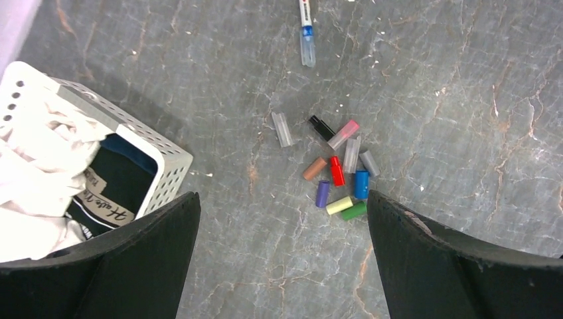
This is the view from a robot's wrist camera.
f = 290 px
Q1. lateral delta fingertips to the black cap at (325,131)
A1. Should be 4.8 centimeters right.

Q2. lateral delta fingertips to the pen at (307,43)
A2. Should be 2.8 centimeters right.

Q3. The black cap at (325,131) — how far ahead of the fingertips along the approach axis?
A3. Around 15.2 centimeters to go.

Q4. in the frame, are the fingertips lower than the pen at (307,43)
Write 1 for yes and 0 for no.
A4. 1.

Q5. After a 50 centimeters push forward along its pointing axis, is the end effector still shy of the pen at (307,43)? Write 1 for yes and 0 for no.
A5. 0

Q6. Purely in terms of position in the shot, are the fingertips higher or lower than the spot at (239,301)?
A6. The fingertips are higher in the shot.

